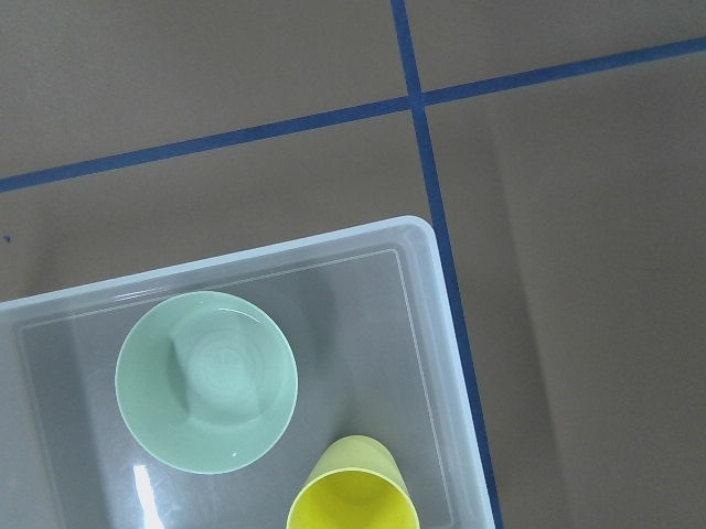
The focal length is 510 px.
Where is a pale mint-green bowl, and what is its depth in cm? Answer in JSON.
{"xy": [206, 368], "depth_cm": 37.3}
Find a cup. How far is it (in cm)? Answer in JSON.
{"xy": [354, 489], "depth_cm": 36.1}
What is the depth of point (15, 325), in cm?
37.7
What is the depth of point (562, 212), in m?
0.367
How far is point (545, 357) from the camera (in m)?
0.370
